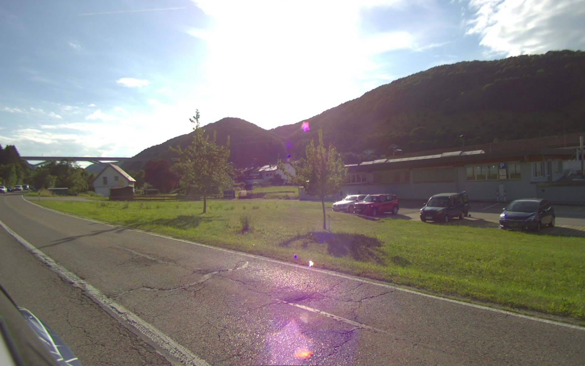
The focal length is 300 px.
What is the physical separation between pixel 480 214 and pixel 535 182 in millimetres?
9173

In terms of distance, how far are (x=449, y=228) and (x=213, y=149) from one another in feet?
51.3

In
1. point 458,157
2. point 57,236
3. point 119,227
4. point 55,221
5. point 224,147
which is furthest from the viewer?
point 458,157

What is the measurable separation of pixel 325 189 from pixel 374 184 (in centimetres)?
2978

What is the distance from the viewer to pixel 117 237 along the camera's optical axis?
350 inches

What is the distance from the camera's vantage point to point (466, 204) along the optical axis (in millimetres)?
21691

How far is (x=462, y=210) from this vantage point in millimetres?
20881

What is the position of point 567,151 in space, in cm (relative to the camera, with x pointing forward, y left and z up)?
(3248, -2983, 317)

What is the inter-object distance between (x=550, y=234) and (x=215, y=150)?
19254 mm

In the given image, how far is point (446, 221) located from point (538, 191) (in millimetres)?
15628

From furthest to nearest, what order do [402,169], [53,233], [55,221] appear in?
1. [402,169]
2. [55,221]
3. [53,233]

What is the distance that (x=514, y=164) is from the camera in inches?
1140

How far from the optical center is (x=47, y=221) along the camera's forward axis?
13.6 metres

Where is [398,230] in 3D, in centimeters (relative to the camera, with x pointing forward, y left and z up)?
(1652, -601, -255)

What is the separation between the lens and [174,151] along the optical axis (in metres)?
21.1

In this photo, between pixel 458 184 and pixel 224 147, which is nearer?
pixel 224 147

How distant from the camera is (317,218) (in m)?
20.5

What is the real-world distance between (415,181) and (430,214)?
61.7 ft

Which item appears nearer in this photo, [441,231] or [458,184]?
[441,231]

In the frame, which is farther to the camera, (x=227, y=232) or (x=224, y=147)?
(x=224, y=147)

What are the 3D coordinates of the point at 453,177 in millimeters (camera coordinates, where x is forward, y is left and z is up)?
(33593, -18317, 520)

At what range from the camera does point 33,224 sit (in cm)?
1263

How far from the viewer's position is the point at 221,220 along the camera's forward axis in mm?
16190
